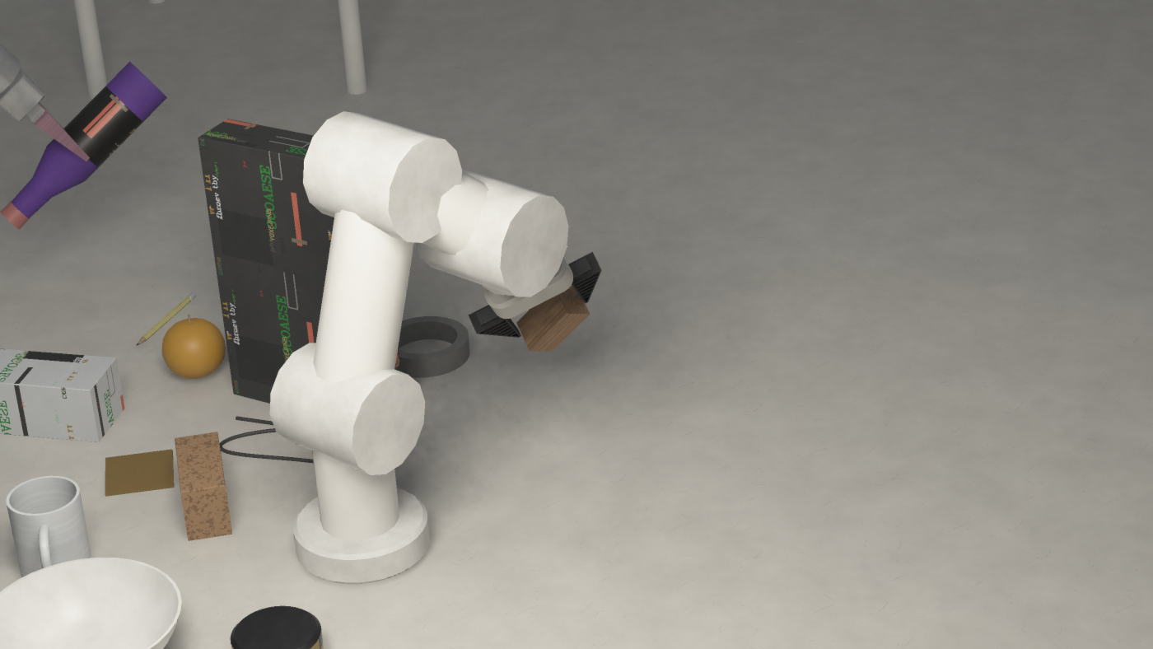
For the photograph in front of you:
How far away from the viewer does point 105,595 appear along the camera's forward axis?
2.293 metres

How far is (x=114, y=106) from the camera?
108.43 inches

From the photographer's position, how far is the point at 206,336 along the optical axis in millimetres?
2679

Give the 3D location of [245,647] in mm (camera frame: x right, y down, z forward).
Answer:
(-306, 299, 2194)

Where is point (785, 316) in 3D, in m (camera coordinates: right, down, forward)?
(0.243, -0.009, 2.769)

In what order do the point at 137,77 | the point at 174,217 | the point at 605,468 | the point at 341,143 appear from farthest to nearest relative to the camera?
the point at 174,217
the point at 137,77
the point at 605,468
the point at 341,143

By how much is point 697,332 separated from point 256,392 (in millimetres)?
511

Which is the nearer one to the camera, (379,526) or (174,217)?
(379,526)

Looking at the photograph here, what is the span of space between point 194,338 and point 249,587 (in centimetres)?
42.5

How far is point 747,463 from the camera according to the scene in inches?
98.19

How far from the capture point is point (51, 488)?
7.819 feet

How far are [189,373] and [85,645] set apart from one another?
0.490m

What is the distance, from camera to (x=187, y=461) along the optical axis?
8.002 feet

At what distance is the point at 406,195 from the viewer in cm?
220.9

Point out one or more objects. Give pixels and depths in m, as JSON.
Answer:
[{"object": "mug", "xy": [47, 523], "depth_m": 2.322}, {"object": "block", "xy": [553, 320], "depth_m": 2.517}]

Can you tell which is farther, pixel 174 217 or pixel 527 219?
pixel 174 217

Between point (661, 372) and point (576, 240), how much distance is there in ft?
1.153

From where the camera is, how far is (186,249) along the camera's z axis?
9.844 feet
